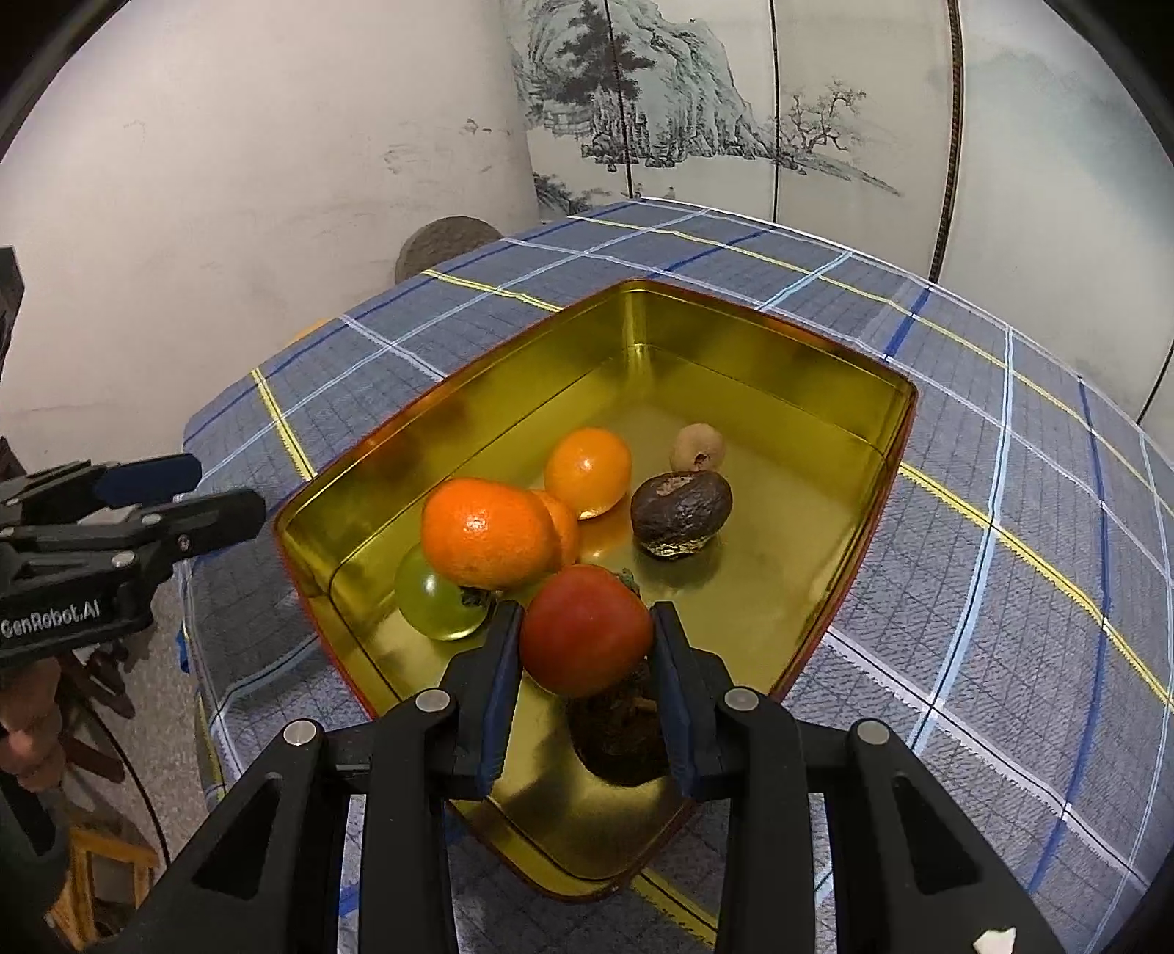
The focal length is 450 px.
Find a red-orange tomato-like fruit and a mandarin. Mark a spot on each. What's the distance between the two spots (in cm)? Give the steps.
Red-orange tomato-like fruit: at (585, 627), depth ≈ 9.9 cm
Mandarin: at (486, 534), depth ≈ 11.8 cm
Gap across the image ≈ 3.3 cm
Depth gap = 11.8 − 9.9 = 1.9 cm
Straight-line distance = √(gap across the image² + depth gap²) = √(3.3² + 1.9²) = 3.8 cm
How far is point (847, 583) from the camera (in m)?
0.107
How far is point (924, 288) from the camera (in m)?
0.333
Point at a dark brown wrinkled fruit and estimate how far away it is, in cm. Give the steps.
Pixel: (679, 511)
Opposite edges: (632, 516), (729, 513)
Size in pixels = √((729 − 632)² + (516 − 513)²) = 97 px
Real size ≈ 3.6 cm
Distance from the camera = focal length × real size / size in pixels = 450 × 3.6 / 97 = 16.7 cm
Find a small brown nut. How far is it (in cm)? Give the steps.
Pixel: (698, 448)
Opposite edges: (672, 447), (724, 447)
Size in pixels = 724 − 672 = 52 px
Real size ≈ 2.2 cm
Distance from the camera = focal length × real size / size in pixels = 450 × 2.2 / 52 = 19.0 cm
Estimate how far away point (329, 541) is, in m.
0.175
